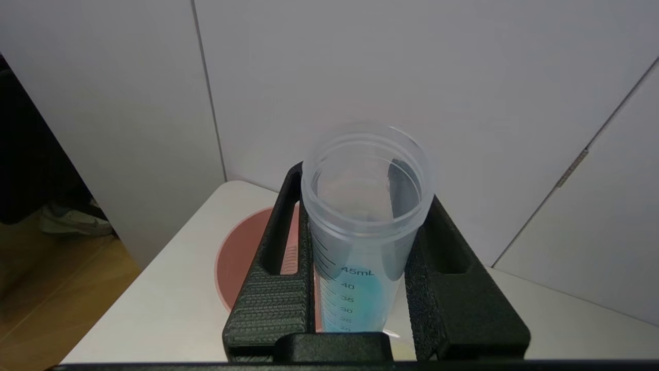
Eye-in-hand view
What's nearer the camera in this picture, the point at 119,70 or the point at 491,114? The point at 491,114
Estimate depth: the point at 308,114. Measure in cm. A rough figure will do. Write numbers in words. Thirty-eight centimetres
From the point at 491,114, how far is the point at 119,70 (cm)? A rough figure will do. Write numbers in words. Forty-six centimetres
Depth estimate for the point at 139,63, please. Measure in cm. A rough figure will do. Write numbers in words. Forty-two centimetres
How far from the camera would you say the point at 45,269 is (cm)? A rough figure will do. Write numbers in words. One hundred twenty centimetres
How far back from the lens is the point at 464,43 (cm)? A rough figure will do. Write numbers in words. Twenty-seven centimetres
